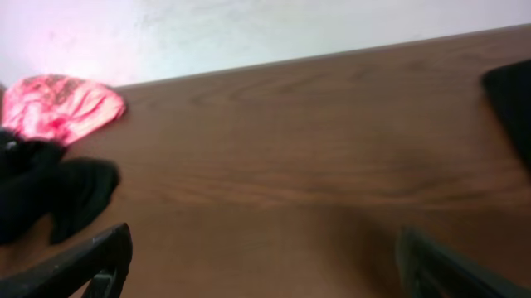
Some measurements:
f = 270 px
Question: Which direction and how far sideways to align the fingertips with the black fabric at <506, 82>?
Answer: right by 29.6 cm

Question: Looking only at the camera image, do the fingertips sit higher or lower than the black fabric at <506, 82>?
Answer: lower

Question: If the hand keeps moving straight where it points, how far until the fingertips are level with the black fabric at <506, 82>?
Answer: ~26.1 cm

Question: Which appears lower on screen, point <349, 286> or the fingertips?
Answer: point <349, 286>

